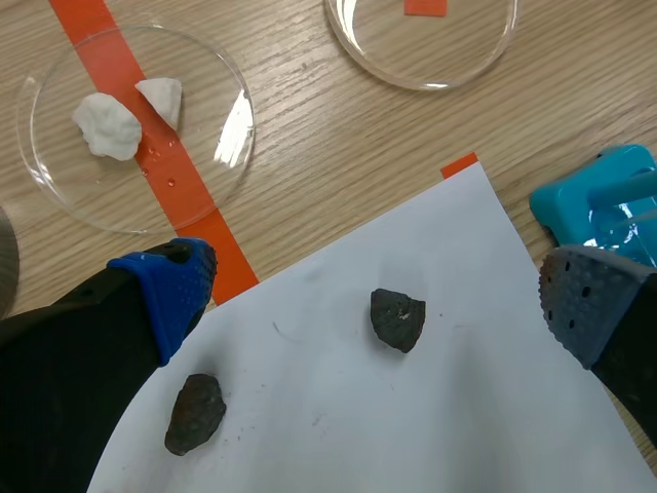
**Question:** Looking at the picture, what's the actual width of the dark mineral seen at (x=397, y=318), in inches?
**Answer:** Around 0.9 in, I'd say.

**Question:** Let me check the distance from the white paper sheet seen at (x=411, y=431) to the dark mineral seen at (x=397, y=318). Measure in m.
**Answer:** Just about 0.055 m.

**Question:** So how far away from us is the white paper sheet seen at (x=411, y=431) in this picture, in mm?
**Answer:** About 175 mm.

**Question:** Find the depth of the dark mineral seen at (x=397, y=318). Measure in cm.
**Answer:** About 16.0 cm.

